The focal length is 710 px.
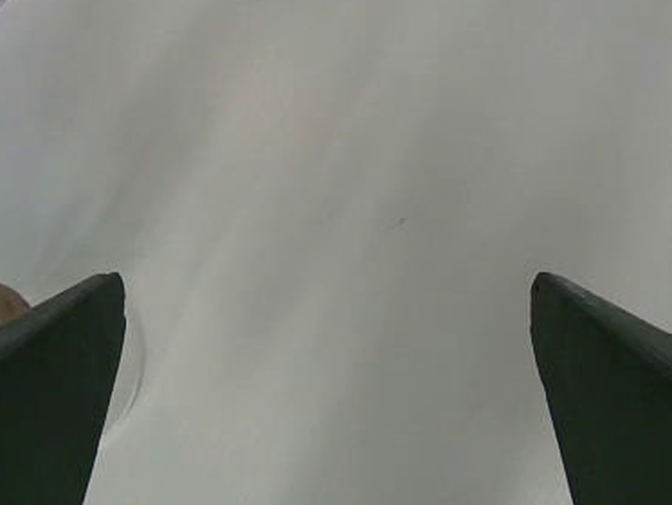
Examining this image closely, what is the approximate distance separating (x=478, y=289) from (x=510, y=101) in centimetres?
9.7

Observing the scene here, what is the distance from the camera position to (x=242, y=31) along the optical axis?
1.312 ft

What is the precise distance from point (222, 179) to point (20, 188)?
0.428 feet

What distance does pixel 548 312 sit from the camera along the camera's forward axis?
140 mm

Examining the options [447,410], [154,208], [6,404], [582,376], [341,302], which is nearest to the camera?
[6,404]

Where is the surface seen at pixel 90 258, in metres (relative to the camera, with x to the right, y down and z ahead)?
(-0.137, 0.003, 0.394)

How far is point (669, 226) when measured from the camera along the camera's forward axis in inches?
12.68

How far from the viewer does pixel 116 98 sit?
41.2 centimetres

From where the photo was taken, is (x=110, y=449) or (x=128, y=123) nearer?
(x=110, y=449)

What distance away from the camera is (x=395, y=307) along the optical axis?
1.135 ft

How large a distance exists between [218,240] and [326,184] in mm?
65

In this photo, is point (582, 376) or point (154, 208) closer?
point (582, 376)

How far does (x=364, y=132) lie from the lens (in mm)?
368

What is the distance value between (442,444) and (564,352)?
0.210 meters

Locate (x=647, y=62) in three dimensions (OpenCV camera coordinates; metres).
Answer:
(0.153, -0.093, 0.340)

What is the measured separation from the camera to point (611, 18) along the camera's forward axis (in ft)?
1.143

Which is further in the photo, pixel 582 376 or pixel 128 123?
pixel 128 123

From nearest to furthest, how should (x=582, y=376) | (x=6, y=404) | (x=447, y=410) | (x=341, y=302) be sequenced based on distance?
1. (x=6, y=404)
2. (x=582, y=376)
3. (x=447, y=410)
4. (x=341, y=302)

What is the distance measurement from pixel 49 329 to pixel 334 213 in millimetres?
258

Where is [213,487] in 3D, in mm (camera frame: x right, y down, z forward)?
(-60, 114, 350)

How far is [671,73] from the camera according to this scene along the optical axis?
33.6 cm

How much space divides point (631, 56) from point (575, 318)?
264mm

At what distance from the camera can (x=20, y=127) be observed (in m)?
0.426
